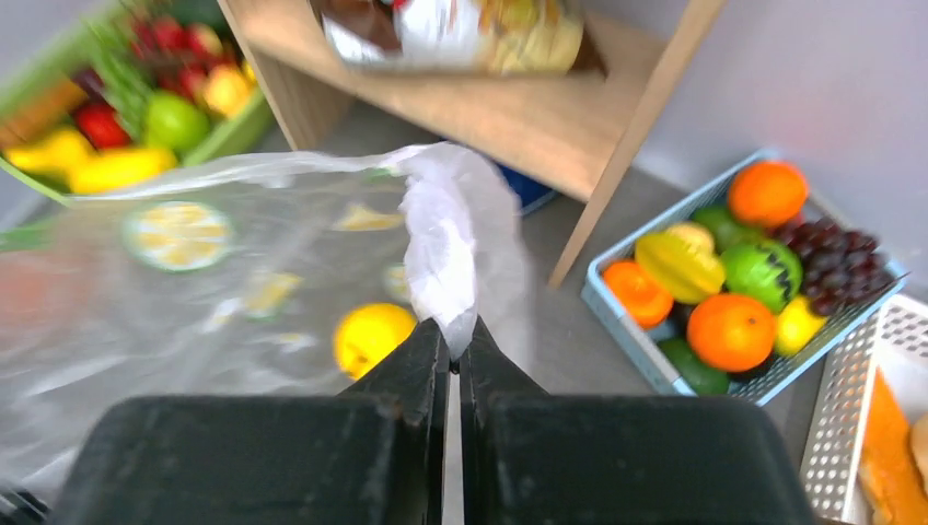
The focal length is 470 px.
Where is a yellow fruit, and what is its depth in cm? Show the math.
Position in the image: (684, 268)
Edges: (647, 234), (714, 294)
Apparent span = √((714 − 647)² + (294 − 234)²) = 90 px
Physical span ≈ 9.2 cm
Depth = focal length × physical span ÷ apparent span = 470 × 9.2 ÷ 90 = 48.0 cm
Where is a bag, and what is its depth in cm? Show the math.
Position in the image: (488, 37)
Edges: (326, 33), (591, 38)
Apparent span = √((591 − 326)² + (38 − 33)²) = 265 px
Physical span ≈ 22.8 cm
Depth = focal length × physical span ÷ apparent span = 470 × 22.8 ÷ 265 = 40.4 cm
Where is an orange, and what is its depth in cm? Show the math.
Position in the image: (646, 300)
Edges: (610, 266), (664, 319)
Apparent span = √((664 − 610)² + (319 − 266)²) = 76 px
Physical span ≈ 8.2 cm
Depth = focal length × physical span ÷ apparent span = 470 × 8.2 ÷ 76 = 50.7 cm
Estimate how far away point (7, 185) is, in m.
0.625
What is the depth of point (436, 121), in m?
0.425
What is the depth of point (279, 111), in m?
0.564
